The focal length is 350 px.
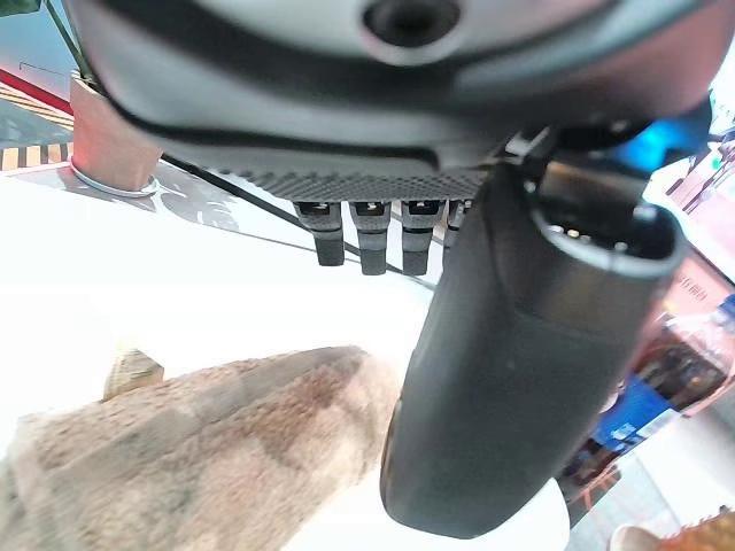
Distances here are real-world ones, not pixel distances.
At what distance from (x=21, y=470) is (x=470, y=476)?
10.2 cm

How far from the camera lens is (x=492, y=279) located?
5.5cm

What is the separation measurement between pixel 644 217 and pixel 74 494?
0.440 feet

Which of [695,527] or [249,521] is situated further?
[695,527]

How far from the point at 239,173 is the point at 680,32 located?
0.07 meters

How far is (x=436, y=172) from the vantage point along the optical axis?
67 millimetres

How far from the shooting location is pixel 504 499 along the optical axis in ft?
0.26

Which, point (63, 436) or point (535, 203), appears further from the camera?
point (63, 436)

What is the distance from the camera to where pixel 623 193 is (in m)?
0.06

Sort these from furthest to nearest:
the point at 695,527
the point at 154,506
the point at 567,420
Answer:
1. the point at 695,527
2. the point at 154,506
3. the point at 567,420

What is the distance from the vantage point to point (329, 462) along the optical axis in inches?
5.11

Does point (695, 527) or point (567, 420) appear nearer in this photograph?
point (567, 420)

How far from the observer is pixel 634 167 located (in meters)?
0.06

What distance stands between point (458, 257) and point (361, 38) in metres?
0.04

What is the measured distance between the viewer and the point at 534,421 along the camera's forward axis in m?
0.07

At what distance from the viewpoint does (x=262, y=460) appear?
11.1cm

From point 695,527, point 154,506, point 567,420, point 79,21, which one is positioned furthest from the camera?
point 695,527

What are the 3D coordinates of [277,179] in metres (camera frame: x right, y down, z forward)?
(-0.022, -0.022, 0.070)

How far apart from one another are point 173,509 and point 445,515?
7.0cm

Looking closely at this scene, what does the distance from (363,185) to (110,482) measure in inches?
3.74

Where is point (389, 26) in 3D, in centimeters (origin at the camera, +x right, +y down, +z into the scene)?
(0.1, -3.3, 4.4)

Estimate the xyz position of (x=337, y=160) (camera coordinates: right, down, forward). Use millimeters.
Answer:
(-8, -23, 61)

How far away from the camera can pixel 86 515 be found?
0.08m
